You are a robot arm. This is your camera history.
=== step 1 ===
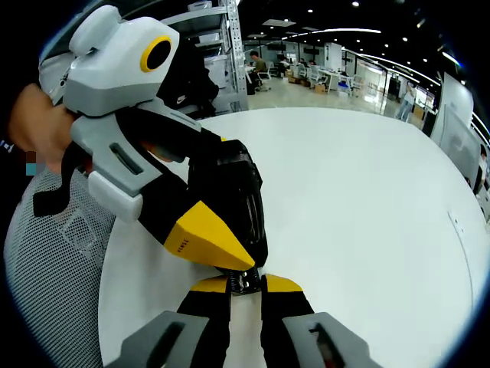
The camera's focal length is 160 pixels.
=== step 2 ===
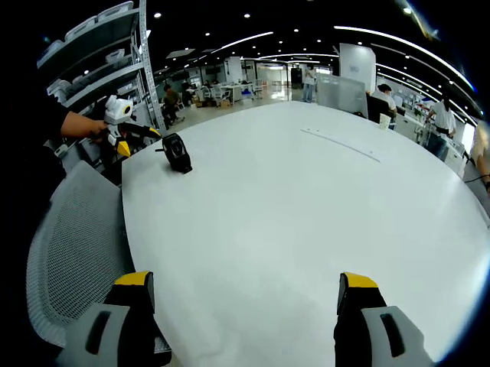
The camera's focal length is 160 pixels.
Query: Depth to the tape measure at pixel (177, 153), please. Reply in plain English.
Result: From the lens, the tape measure at pixel (177, 153) is about 35.7 cm away.
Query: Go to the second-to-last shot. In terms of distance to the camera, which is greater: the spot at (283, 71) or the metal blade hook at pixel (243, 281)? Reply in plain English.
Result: Comparing how far the spot at (283, 71) and the metal blade hook at pixel (243, 281) are from the camera, the farther is the spot at (283, 71).
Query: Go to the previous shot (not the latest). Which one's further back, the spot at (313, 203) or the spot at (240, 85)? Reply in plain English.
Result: Ranking the spot at (313, 203) and the spot at (240, 85) by depth, the farther comes out as the spot at (240, 85).
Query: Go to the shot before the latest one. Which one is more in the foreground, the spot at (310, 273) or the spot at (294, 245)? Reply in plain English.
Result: Between the spot at (310, 273) and the spot at (294, 245), the lens is nearest to the spot at (310, 273).
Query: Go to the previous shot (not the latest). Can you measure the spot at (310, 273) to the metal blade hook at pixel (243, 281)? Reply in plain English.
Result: Measured point to point, the spot at (310, 273) and the metal blade hook at pixel (243, 281) are 5.9 cm apart.
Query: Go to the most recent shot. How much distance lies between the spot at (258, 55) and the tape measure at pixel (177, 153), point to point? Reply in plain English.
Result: In the real scene, the spot at (258, 55) and the tape measure at pixel (177, 153) are separated by 641.7 cm, point to point.
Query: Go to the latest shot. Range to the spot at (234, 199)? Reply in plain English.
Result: The spot at (234, 199) appears at a camera distance of 26.5 cm.
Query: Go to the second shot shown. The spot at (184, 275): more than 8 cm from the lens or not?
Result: Yes
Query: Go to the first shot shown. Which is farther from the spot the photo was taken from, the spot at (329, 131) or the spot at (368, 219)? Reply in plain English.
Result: Ranking the spot at (329, 131) and the spot at (368, 219) by depth, the farther comes out as the spot at (329, 131).
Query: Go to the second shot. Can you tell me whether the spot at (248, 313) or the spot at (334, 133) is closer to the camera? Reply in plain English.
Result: Of the spot at (248, 313) and the spot at (334, 133), the camera is closer to the spot at (248, 313).
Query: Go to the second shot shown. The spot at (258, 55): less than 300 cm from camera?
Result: No
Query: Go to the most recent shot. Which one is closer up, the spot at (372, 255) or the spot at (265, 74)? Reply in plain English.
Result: Comparing the spot at (372, 255) and the spot at (265, 74), the smaller distance from the camera belongs to the spot at (372, 255).
